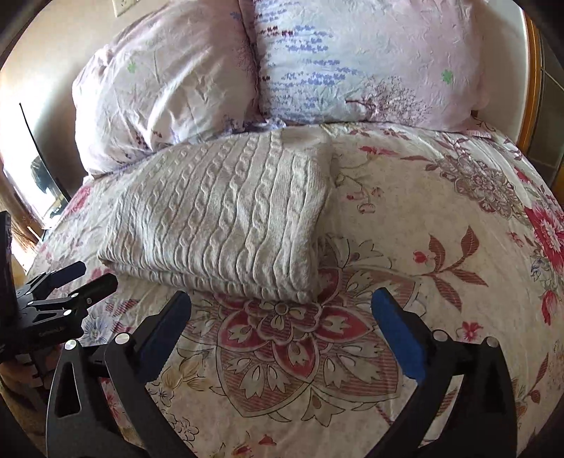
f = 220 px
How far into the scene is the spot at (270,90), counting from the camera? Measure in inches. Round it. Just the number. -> 12
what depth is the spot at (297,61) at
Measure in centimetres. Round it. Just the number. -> 25
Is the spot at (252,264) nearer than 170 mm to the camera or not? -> Yes.
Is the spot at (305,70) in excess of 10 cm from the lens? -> Yes.
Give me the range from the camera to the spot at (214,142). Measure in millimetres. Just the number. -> 240
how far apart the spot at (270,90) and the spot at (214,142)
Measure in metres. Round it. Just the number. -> 0.15
